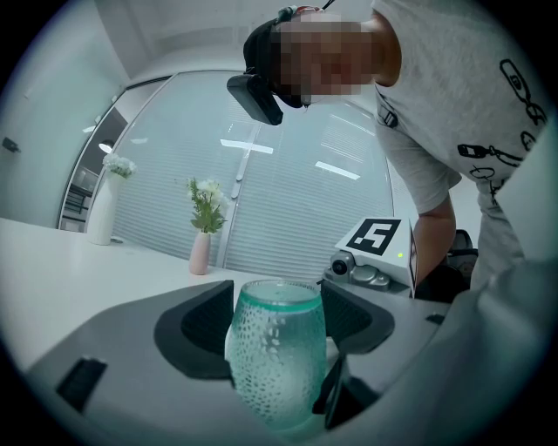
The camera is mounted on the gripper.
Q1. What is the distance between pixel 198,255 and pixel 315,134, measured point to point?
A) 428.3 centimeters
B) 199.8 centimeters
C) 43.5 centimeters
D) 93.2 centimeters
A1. D)

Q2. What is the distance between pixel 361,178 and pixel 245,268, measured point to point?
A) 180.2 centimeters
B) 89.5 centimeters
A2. B)

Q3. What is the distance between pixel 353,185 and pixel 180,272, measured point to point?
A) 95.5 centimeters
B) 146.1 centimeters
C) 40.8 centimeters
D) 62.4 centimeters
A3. A)

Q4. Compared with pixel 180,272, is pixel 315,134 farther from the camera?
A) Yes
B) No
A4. A)

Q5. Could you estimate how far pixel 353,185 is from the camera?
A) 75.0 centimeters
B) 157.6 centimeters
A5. A)

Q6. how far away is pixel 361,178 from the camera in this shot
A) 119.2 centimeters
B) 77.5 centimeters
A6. B)

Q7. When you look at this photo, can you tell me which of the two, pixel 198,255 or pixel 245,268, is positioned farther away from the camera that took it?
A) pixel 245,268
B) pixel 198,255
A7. A)

